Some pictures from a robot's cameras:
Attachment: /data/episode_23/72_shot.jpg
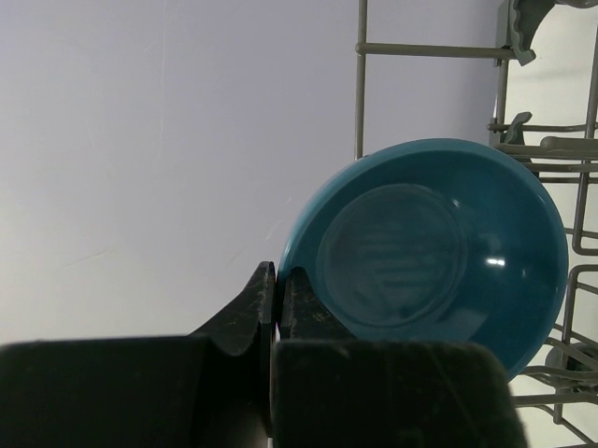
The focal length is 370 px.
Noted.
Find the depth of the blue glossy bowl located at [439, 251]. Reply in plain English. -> 0.175 metres, roughly.
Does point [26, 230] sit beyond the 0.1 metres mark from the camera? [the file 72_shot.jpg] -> Yes
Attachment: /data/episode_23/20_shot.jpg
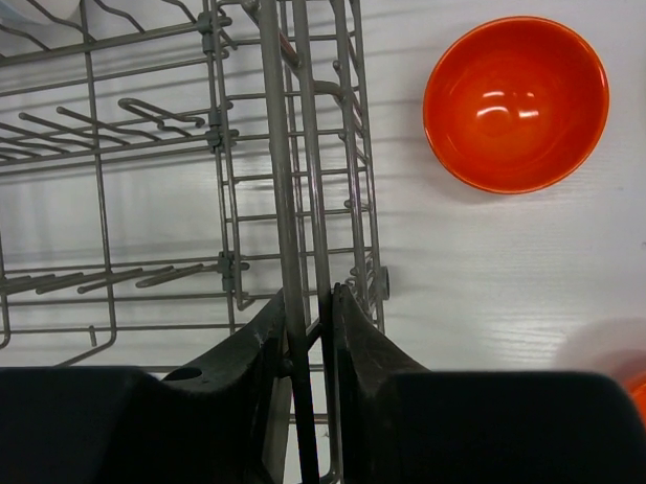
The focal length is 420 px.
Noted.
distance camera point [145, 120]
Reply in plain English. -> Its depth is about 0.357 metres.
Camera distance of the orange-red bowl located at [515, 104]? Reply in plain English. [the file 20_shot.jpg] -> I'd say 0.288 metres.
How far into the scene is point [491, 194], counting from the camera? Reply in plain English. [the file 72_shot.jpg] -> I'd estimate 0.151 metres.
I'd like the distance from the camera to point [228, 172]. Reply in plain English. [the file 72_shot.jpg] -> 0.369 metres, roughly.
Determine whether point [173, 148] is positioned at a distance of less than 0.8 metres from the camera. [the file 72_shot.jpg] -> Yes
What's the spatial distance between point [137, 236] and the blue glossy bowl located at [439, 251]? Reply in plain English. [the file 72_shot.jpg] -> About 0.320 metres, straight-line.
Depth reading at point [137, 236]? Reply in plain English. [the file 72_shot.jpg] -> Around 0.386 metres.
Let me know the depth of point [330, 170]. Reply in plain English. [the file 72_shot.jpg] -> It's about 0.376 metres away.
